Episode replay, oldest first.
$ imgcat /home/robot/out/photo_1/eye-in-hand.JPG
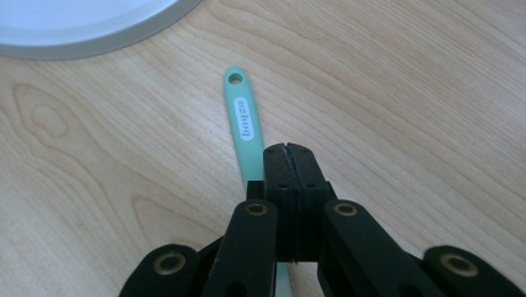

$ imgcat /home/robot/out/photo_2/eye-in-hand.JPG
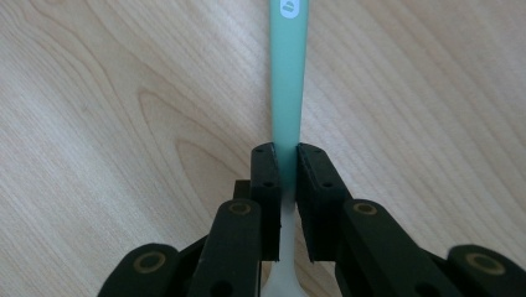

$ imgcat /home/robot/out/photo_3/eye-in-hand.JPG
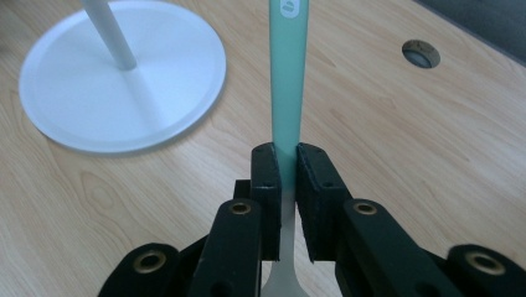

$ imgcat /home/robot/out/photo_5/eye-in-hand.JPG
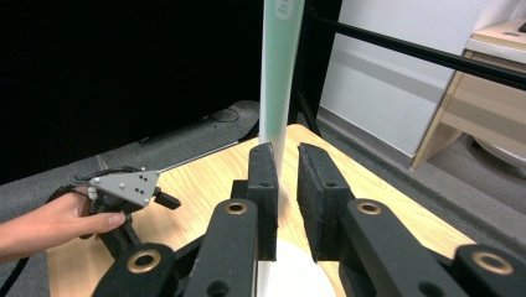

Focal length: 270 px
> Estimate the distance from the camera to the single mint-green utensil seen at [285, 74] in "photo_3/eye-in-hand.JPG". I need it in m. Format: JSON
{"value_m": 0.084}
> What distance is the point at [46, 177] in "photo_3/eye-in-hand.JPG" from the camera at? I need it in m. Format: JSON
{"value_m": 0.236}
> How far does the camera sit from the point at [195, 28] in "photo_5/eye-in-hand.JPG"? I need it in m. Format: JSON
{"value_m": 1.468}
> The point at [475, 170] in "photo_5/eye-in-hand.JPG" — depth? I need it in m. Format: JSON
{"value_m": 1.579}
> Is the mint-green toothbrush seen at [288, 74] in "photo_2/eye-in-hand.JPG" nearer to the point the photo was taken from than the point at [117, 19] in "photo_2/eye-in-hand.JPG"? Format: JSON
{"value": true}
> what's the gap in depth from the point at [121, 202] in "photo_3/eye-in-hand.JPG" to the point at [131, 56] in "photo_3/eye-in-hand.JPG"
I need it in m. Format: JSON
{"value_m": 0.043}
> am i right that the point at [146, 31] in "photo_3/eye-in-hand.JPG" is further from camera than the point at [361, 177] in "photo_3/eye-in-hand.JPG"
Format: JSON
{"value": true}
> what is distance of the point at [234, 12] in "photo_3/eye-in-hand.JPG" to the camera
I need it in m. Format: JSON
{"value_m": 0.343}
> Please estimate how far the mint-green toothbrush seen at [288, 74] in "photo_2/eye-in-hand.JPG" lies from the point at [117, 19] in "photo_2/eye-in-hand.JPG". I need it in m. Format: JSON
{"value_m": 0.087}
